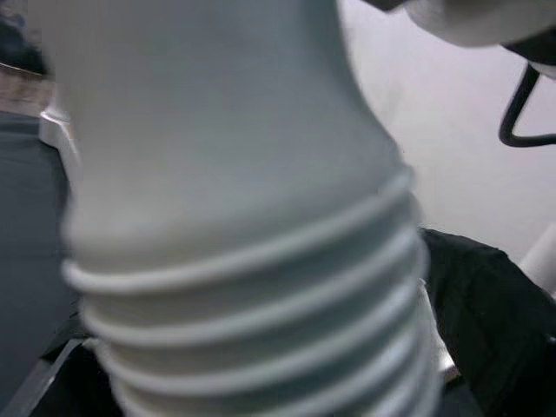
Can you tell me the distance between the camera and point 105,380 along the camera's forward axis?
65mm

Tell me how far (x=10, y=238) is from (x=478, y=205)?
1.924 ft

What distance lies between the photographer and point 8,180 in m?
0.370

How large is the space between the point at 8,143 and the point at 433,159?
62.9cm

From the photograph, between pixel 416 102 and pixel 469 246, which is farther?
pixel 416 102

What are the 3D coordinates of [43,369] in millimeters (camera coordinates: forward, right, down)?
(61, -41, 28)

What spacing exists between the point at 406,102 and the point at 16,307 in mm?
633

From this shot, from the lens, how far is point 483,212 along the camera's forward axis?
538 millimetres

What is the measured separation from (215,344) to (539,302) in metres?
0.060

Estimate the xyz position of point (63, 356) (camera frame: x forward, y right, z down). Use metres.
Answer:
(0.062, -0.038, 0.026)

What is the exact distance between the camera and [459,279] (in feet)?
0.258

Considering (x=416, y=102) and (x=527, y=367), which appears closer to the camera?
(x=527, y=367)

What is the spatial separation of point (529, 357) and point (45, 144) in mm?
575

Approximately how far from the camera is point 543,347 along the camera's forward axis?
0.061 meters

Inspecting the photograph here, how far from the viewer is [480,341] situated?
0.071m

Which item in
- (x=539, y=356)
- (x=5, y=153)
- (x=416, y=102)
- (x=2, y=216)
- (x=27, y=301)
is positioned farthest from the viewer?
(x=416, y=102)

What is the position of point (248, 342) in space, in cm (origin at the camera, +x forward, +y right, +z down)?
(6.7, -0.6, 2.5)

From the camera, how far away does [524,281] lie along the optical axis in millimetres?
68

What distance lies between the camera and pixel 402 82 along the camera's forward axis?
649 mm

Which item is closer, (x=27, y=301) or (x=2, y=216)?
(x=27, y=301)

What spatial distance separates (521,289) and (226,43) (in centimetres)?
8.4

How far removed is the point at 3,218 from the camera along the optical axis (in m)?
0.308

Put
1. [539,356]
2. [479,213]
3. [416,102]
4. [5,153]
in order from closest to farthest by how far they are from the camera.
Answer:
[539,356] → [5,153] → [479,213] → [416,102]
